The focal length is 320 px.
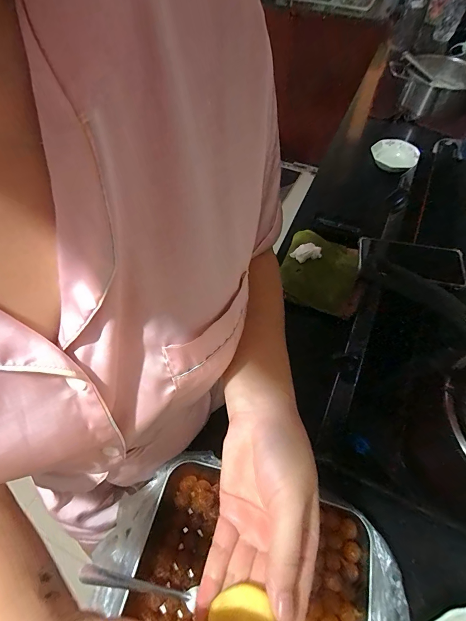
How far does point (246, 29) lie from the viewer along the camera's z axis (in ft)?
0.548

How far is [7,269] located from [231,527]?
8.42 inches

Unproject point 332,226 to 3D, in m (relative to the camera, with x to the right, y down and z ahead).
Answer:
(0.213, -0.180, 0.676)

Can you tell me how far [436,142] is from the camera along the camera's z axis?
0.892 metres

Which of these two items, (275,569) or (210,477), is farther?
(210,477)

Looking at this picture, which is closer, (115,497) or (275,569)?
(275,569)

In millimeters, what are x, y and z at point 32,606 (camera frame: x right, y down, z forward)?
(-114, 169, 180)

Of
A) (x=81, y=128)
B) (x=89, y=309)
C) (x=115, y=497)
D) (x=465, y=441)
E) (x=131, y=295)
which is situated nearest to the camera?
(x=81, y=128)

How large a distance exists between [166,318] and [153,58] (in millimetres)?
135

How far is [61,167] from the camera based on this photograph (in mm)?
143

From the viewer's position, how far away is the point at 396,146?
0.835 m

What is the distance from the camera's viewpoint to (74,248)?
0.159 meters

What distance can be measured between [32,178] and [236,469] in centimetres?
22.1

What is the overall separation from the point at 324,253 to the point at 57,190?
1.744ft

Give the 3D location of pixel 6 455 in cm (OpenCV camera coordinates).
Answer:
(-12.7, 8.2, 17.7)

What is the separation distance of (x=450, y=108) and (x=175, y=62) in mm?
1050

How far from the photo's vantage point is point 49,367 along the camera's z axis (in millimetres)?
175

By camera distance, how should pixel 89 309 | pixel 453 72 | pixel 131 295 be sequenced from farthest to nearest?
pixel 453 72
pixel 131 295
pixel 89 309

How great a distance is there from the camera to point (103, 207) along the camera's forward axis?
0.482ft

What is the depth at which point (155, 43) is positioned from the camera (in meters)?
0.148

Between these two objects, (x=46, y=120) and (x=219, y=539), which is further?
(x=219, y=539)

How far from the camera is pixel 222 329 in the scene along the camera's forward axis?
0.222 m
